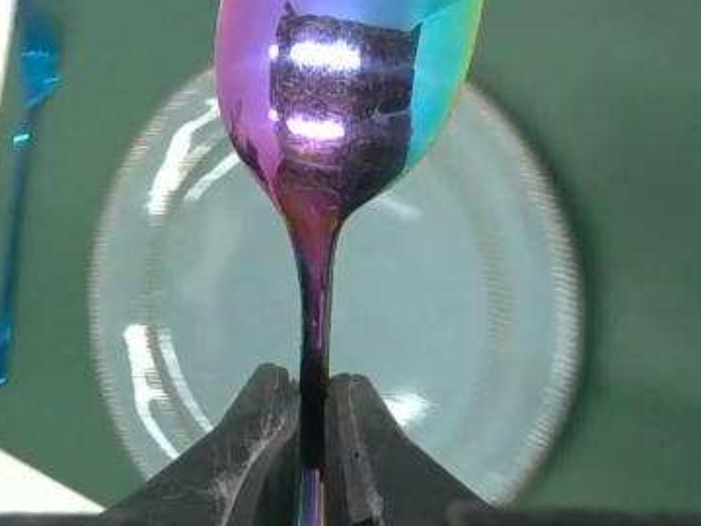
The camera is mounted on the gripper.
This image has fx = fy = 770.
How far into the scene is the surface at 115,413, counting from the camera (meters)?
Its depth is about 0.352 m.
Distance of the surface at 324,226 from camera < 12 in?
Yes
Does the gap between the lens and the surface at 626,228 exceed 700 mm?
No
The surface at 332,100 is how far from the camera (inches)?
The camera is 4.5 in from the surface at 332,100.
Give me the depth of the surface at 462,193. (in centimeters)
I'd estimate 28.8 cm.
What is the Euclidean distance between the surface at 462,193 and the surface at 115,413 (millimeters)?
roughly 191 mm
